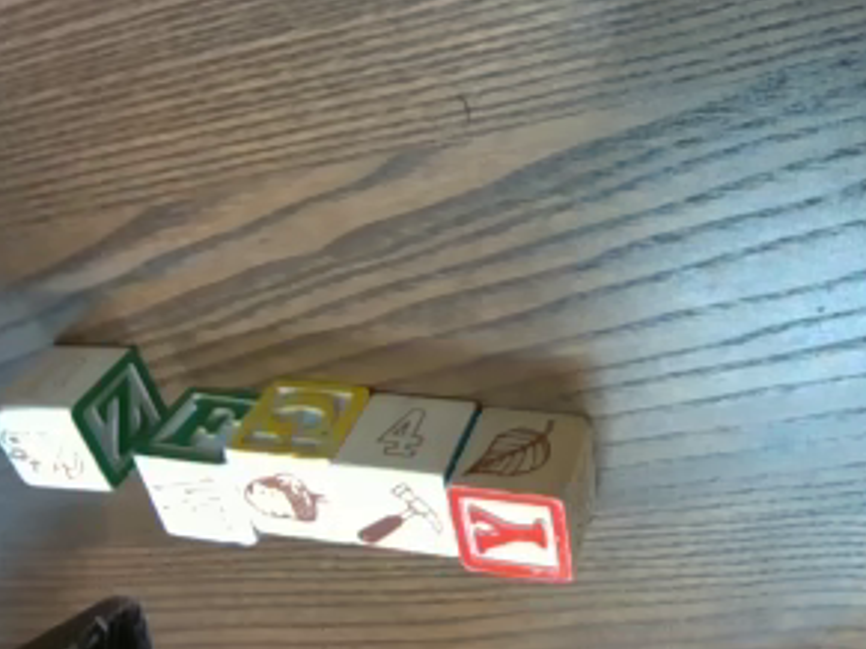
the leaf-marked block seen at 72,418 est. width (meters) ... 0.048
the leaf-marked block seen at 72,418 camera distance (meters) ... 0.260
